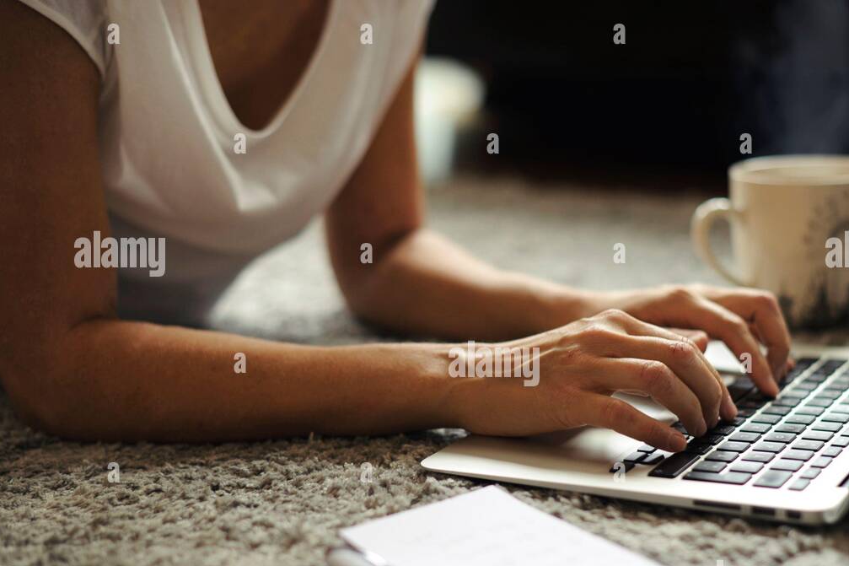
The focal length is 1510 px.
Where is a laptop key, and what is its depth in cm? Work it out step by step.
Pixel: (717, 477)
Edges: (683, 477), (752, 477)
Size in the image = 752 − 683 = 69 px
True size ≈ 3.3 cm
Depth = focal length × true size ÷ size in the image = 1510 × 3.3 ÷ 69 = 72.2 cm
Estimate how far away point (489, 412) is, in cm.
79.3
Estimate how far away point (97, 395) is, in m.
0.813
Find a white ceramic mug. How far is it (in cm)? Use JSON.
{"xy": [801, 229], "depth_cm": 96.7}
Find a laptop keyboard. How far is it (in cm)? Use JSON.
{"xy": [785, 427], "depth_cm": 78.5}
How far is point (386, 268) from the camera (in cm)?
104.4
